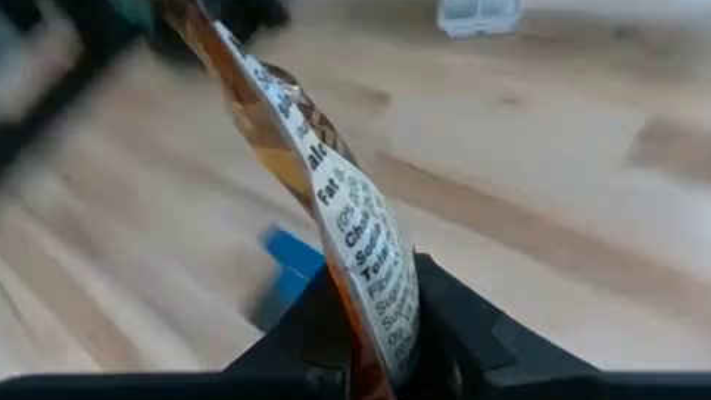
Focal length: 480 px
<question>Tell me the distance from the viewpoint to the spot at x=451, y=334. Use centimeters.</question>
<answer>6.9 cm.</answer>
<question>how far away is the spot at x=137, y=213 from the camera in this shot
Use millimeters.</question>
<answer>413 mm.</answer>
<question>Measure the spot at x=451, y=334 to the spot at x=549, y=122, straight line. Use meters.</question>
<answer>0.321 m.</answer>
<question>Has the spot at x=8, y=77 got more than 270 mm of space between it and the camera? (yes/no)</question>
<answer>Yes.</answer>
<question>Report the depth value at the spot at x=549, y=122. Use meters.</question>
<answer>0.353 m.</answer>
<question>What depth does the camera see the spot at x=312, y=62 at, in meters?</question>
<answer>0.450 m.</answer>
